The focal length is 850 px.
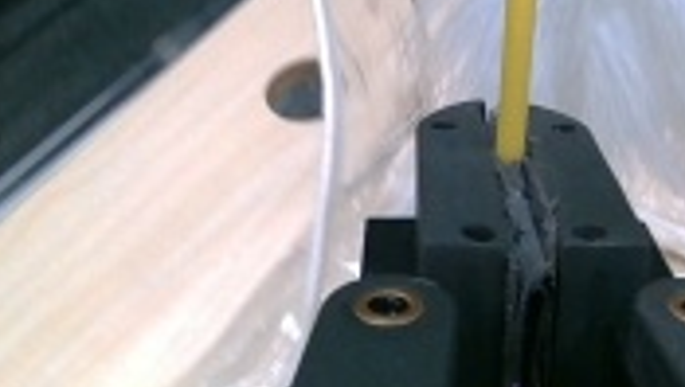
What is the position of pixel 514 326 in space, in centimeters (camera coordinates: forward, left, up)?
(8.6, -1.8, -1.3)

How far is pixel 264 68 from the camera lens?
0.514m

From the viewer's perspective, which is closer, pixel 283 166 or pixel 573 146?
pixel 573 146

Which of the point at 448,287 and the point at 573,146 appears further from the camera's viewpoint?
the point at 573,146

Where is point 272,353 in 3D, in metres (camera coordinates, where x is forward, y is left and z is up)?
(0.399, 0.031, -0.073)

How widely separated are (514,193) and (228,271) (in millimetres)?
347

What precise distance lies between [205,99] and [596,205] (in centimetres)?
43.5

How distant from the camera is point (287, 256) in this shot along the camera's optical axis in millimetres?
431

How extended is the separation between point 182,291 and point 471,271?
36.2 centimetres

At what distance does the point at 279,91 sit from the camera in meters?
0.503

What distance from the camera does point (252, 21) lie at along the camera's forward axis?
21.22 inches

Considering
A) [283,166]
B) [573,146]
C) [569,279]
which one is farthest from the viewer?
[283,166]

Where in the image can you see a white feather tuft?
(651, 17)

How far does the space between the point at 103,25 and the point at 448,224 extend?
1539mm

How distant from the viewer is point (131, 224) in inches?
18.07

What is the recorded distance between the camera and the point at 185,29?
1.500m

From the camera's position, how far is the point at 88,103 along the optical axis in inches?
56.16

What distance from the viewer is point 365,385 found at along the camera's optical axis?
0.209 feet
